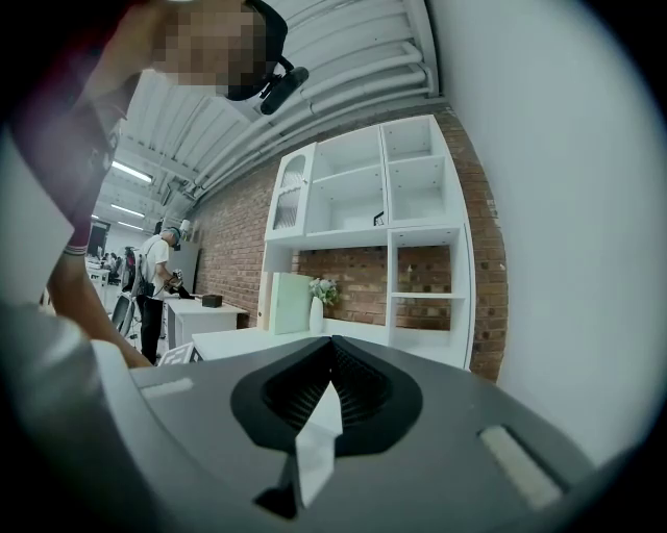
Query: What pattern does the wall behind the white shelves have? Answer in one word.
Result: Brick
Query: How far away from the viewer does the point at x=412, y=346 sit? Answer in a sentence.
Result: The point at x=412, y=346 lies at roughly 0.618 m from the camera.
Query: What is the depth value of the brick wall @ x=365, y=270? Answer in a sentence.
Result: The scene depth at the brick wall @ x=365, y=270 is 0.921 m.
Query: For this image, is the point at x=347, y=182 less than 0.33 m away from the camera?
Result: nope
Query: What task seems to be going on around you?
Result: Possibly handling items near a desk
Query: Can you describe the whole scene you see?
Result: I see a bright indoor workspace with a white shelving unit and desk standing against a brick wall, with a vase of flowers on the desk. A person with a blurred face leans in at the upper left, and another person in a white top and dark pants stands at a table further back. My gripper is in the foreground, with a pale pointed piece at its centre.
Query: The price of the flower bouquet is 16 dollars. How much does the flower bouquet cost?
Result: 16 dollars
